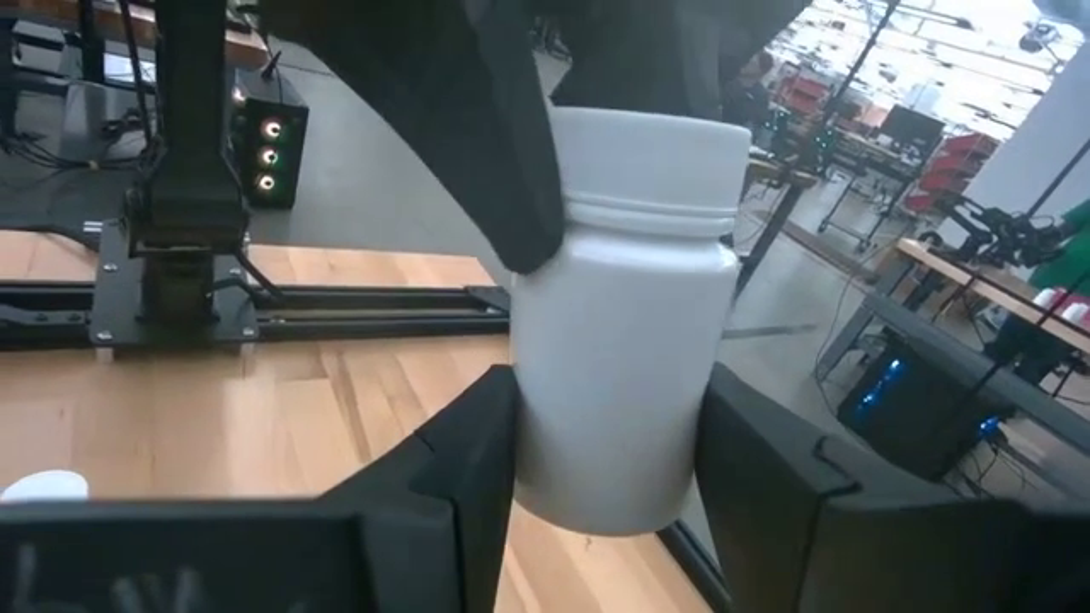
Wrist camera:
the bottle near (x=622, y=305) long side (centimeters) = 7.4
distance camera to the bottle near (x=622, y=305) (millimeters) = 87
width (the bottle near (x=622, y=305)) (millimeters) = 37
